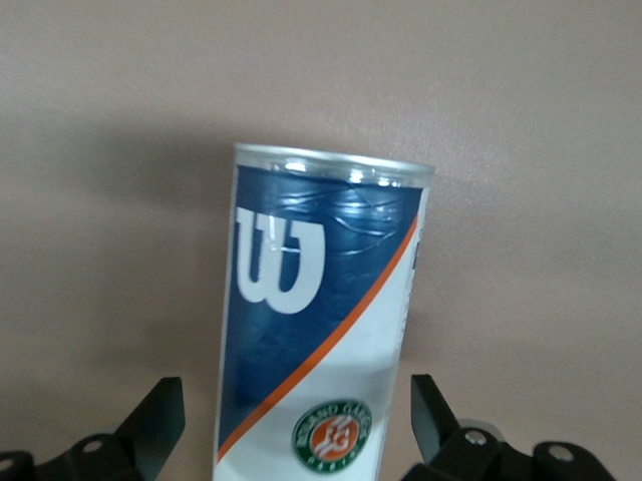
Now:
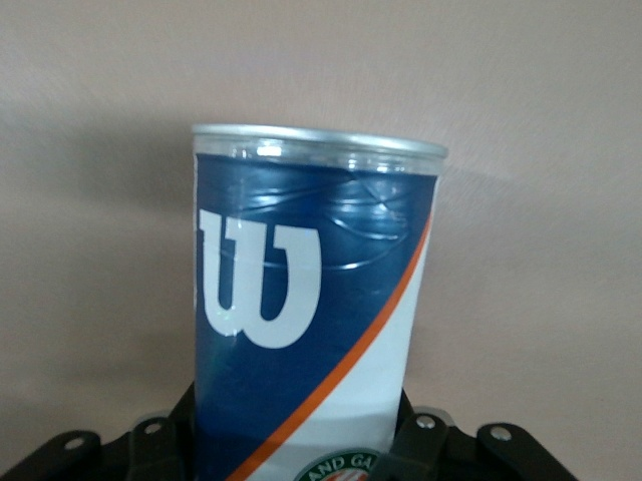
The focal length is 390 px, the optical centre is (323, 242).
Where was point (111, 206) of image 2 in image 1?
[131, 203]
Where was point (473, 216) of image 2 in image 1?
[467, 218]
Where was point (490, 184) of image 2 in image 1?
[483, 188]
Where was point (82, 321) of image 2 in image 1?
[101, 309]
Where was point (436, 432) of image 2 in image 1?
on the gripper
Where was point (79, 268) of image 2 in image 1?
[100, 259]
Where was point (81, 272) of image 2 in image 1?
[102, 263]
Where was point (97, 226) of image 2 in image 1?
[118, 221]
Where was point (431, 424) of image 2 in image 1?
on the gripper
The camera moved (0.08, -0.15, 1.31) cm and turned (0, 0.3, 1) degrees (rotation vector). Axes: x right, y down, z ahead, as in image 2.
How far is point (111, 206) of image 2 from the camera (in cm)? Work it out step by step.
Match in image 1: (131, 203)
Lens distortion: small
With the camera's turn undone = (131, 203) rotated by (0, -0.3, -1) degrees = (128, 206)
Parallax in x = 128 - 111 = 17 px
Pixels from centre = 128 - 323 = -195 px
Depth = (focal length * move right - pixels from centre * move ahead) / parallax = (390 * 0.08 - (-195) * 1.31) / 17 = (31.2 - (-255.45)) / 17 = 286.65 / 17 = 16.9 cm
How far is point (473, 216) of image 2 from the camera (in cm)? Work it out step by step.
Match in image 1: (467, 218)
Lens distortion: small
With the camera's turn undone = (467, 218) rotated by (0, -0.3, -1) degrees = (464, 216)
Parallax in x = 464 - 473 = -9 px, too small to triangulate
Estimated depth: about 17.4 cm
